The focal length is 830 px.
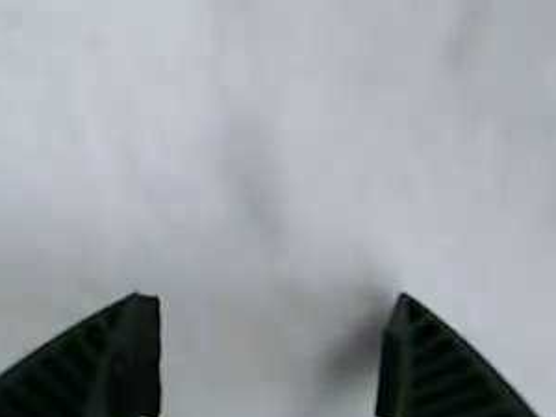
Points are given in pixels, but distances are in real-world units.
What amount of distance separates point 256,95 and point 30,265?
4.6 cm

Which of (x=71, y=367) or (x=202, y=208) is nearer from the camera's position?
(x=71, y=367)

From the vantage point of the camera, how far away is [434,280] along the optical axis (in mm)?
130

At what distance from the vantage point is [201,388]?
0.134 m

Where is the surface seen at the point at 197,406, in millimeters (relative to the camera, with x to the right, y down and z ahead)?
(-13, 32, 134)

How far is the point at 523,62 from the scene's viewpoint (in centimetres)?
12.7

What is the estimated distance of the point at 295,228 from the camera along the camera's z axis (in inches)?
5.15

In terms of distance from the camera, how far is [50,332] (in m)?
0.134

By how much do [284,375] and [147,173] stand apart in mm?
39

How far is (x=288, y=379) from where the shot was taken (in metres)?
0.133

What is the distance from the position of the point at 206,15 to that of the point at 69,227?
4.0cm

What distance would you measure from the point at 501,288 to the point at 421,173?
0.069 ft

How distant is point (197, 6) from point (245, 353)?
55mm

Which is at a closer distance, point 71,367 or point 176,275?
point 71,367

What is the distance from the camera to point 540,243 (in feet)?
0.424

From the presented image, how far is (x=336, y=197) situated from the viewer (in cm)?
13.0

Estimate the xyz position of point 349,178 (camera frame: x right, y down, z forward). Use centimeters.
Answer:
(1.1, -0.5, 13.0)

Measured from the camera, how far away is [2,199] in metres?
0.132

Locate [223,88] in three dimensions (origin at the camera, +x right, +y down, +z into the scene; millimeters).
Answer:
(-8, -19, 129)
